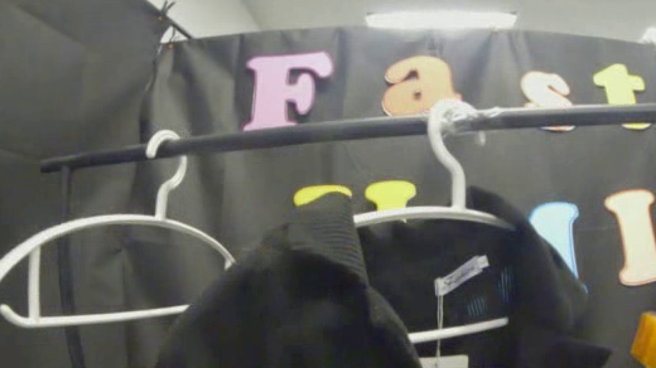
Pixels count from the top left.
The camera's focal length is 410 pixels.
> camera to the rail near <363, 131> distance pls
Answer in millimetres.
approximately 350 millimetres
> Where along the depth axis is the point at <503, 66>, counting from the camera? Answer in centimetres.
approximately 120.8 centimetres
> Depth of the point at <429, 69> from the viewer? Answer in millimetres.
approximately 1223 millimetres
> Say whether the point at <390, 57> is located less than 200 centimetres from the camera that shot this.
yes
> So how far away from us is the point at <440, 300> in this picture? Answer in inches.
approximately 12.4 inches
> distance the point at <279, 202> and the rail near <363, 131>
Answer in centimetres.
approximately 78.1 centimetres
